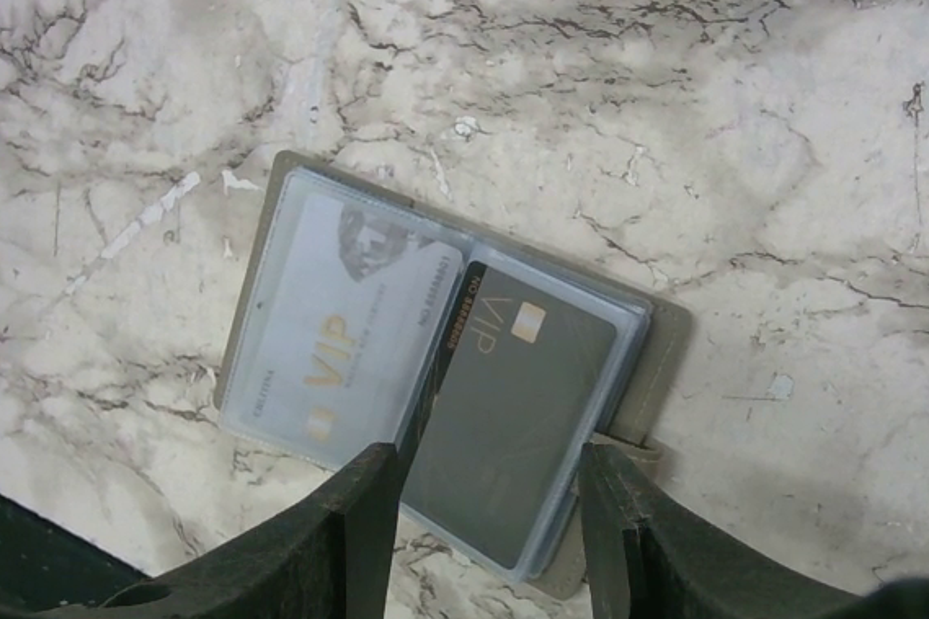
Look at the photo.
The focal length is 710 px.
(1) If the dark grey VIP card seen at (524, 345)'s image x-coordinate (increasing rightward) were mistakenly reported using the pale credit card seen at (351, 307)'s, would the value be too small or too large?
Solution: too small
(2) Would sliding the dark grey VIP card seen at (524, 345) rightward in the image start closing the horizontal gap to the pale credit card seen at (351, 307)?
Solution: no
